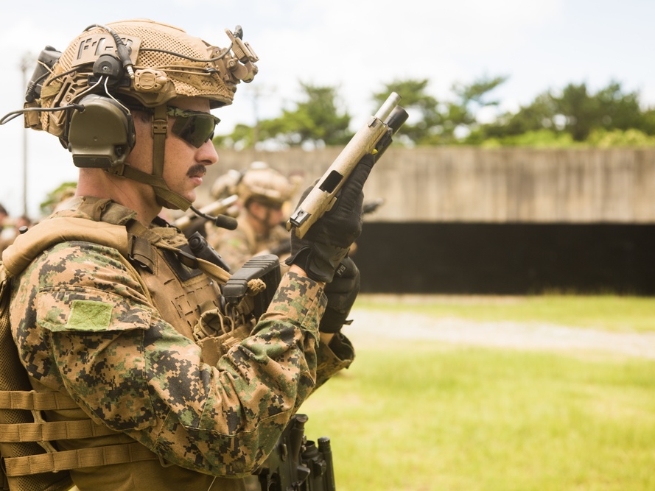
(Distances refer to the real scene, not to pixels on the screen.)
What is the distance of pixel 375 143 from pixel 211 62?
0.59 metres

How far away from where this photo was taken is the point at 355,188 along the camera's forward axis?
2.12 metres

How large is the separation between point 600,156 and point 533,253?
15.0ft

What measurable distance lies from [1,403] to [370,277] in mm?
21585

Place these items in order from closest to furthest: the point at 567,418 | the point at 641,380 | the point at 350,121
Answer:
the point at 567,418 < the point at 641,380 < the point at 350,121

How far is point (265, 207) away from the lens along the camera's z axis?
738 centimetres

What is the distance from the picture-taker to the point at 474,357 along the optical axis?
10.1m

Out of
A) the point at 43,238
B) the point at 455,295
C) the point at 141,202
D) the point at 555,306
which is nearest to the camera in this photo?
the point at 43,238

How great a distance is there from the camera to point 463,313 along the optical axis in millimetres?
17317

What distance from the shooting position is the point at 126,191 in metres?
2.11

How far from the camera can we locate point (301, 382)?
189 cm

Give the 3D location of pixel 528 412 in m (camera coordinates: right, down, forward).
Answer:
(2.04, 1.70, 7.02)

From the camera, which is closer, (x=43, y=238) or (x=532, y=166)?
(x=43, y=238)

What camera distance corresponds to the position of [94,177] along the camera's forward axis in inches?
82.6

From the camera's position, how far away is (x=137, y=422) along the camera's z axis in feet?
5.61

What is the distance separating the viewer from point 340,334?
2.47 metres

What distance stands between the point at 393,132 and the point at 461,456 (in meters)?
4.19

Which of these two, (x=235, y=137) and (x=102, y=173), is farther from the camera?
(x=235, y=137)

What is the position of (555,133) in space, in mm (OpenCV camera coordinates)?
(13261, -6525, 40384)

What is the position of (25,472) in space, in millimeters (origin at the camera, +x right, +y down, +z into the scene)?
(-833, 628, 1890)

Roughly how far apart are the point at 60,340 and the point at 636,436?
5.89m

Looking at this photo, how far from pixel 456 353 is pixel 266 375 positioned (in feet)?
29.7

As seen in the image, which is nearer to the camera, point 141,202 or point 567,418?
point 141,202
